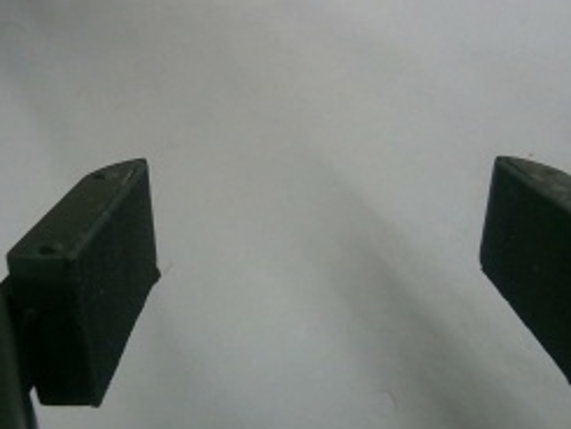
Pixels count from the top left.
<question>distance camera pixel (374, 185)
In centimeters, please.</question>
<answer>17.1</answer>
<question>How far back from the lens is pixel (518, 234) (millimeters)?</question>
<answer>94</answer>
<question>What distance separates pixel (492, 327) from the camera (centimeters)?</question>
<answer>14.0</answer>
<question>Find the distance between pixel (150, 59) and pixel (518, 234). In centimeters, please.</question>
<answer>18.8</answer>
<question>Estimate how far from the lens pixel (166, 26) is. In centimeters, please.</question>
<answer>24.0</answer>
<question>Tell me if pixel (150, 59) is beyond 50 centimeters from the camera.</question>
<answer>Nope</answer>
